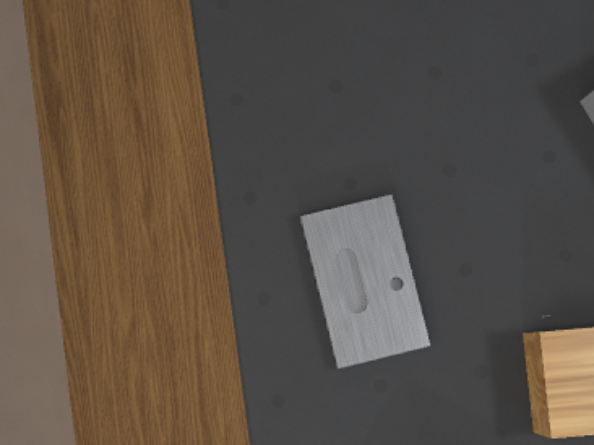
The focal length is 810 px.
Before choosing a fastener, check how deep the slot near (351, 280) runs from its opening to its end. 4 millimetres
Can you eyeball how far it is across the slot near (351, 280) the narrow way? 12 millimetres
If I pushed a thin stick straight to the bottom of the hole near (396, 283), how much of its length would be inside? 7 millimetres
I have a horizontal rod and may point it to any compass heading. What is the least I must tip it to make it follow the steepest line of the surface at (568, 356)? 0°
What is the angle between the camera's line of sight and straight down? 9°
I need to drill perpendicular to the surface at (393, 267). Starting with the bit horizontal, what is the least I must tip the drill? 90°
